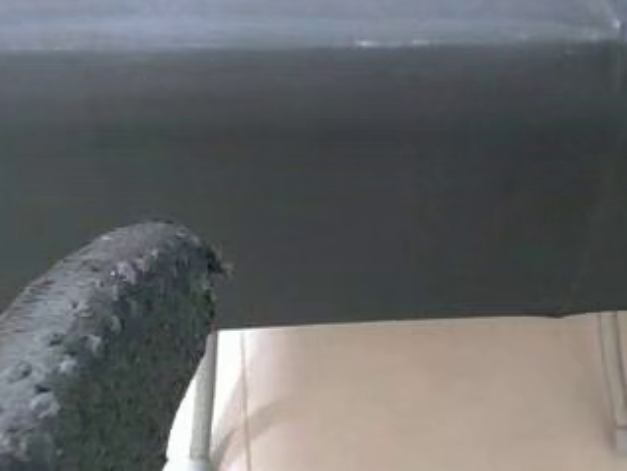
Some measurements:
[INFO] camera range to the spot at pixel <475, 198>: 10.0 inches
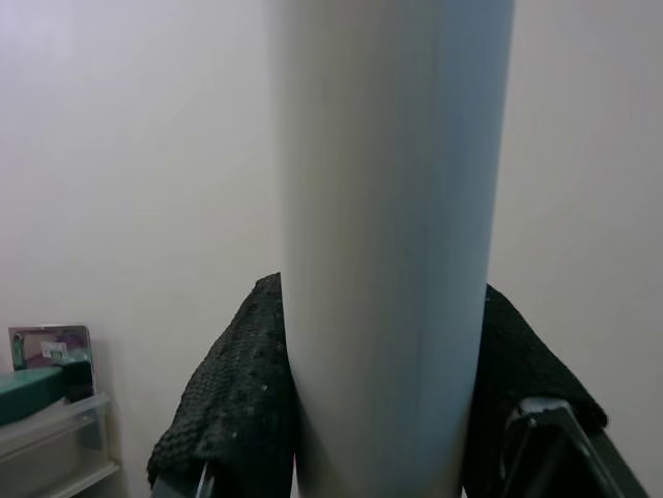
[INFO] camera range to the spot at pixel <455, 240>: 2.2 inches
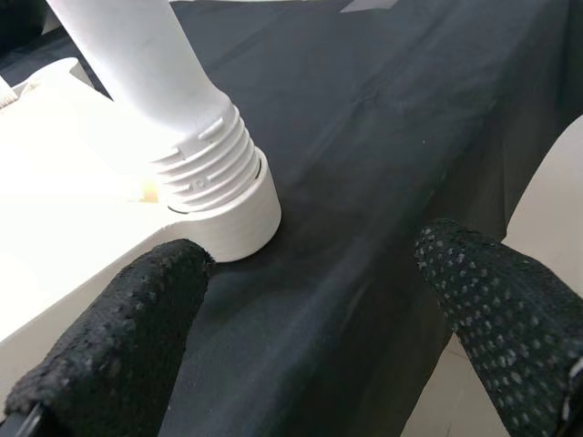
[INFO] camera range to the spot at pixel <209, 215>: 7.2 inches
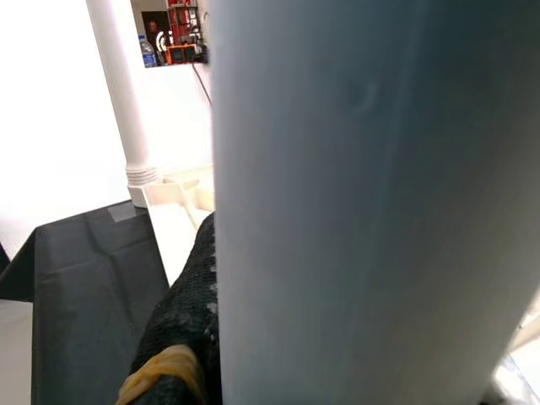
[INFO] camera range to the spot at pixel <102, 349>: 11.2 inches
